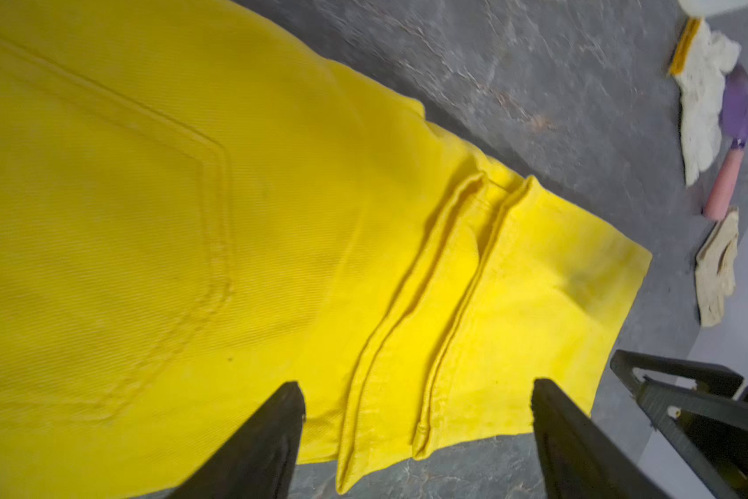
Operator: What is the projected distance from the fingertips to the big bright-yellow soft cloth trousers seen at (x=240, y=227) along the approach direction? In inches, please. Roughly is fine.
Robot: 2in.
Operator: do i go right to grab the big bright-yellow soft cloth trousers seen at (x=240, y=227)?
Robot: No.
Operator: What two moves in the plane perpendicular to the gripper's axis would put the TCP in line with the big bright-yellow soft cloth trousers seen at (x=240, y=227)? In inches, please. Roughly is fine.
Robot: Left: 3in; up: 1in.
